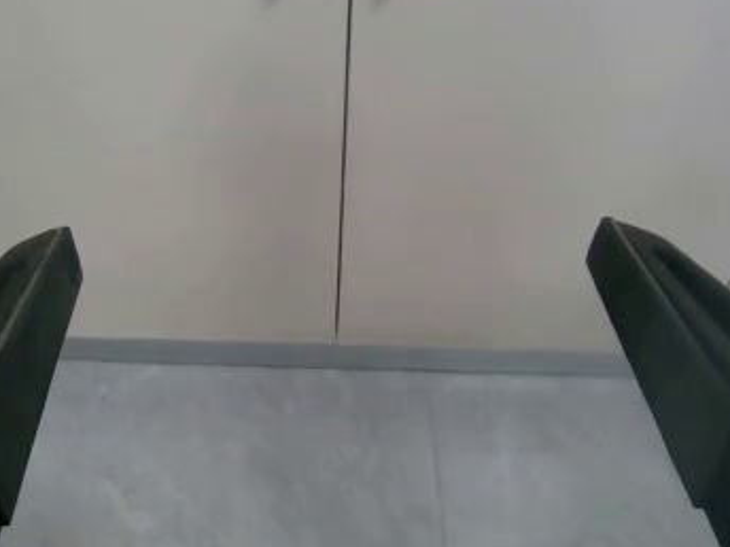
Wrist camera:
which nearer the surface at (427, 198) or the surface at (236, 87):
The surface at (236, 87)
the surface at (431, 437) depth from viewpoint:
0.922 meters
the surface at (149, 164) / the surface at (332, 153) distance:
0.176 meters
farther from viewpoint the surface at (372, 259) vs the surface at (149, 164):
The surface at (372, 259)
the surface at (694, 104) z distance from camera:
0.639 meters
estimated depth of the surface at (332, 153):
0.653 meters
